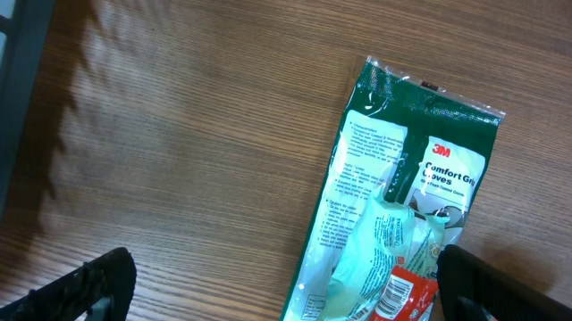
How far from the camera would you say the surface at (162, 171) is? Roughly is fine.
Maybe 243 millimetres.
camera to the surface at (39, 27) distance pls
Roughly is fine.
Roughly 227 millimetres.
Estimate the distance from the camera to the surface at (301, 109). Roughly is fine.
It's about 248 millimetres away.
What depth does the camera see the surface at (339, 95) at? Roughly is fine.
Roughly 250 millimetres.
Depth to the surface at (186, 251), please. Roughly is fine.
Looks like 246 millimetres.
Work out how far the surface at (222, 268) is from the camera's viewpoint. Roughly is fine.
249 millimetres or so.
